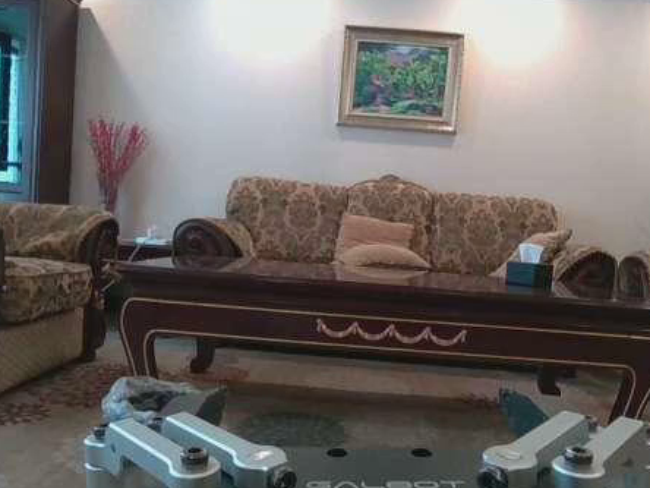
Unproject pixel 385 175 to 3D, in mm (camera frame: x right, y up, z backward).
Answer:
(405, 457, -3849)

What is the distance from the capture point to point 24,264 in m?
2.039

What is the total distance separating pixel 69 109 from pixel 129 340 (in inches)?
105.78

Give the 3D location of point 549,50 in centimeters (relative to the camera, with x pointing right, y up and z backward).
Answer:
(148.9, 128.1, -380.2)

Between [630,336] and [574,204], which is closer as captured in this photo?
[630,336]

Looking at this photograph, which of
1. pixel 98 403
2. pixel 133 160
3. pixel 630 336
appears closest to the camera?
pixel 630 336

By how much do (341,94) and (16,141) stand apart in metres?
2.105

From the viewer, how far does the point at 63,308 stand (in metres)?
2.170

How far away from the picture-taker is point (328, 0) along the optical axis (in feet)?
12.737

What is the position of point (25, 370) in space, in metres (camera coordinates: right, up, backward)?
(-1.063, -0.448, -2.030)

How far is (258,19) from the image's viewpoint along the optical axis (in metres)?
3.910

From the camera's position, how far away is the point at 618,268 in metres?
2.777

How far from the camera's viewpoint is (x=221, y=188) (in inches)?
154.69

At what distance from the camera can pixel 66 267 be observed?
2.202 metres

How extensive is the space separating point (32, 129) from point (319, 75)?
1.844 meters

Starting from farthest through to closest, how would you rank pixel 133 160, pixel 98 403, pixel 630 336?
pixel 133 160, pixel 98 403, pixel 630 336

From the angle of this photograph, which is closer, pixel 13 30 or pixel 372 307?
pixel 372 307

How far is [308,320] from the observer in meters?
1.757

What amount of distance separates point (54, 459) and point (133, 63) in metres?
3.084

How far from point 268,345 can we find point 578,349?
1565 mm

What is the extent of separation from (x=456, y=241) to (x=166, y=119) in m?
2.102

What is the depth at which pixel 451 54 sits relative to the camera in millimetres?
3826

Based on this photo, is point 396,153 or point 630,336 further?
point 396,153
